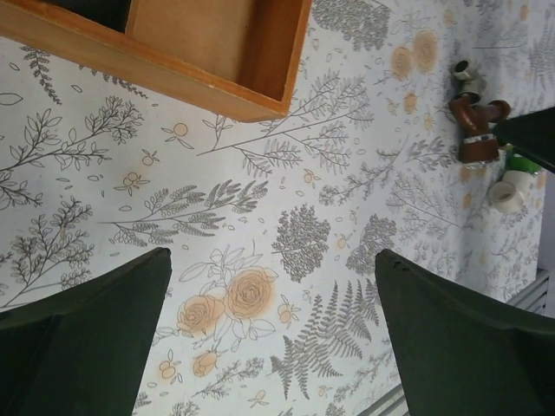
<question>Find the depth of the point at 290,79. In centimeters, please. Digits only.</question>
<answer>18.8</answer>
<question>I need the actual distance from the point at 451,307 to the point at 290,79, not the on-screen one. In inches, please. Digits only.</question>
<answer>5.8</answer>
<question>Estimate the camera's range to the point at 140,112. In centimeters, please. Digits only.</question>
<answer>19.0</answer>
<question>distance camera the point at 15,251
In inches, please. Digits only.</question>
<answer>6.5</answer>
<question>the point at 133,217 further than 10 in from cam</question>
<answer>No.</answer>
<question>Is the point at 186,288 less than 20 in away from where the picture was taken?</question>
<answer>Yes.</answer>
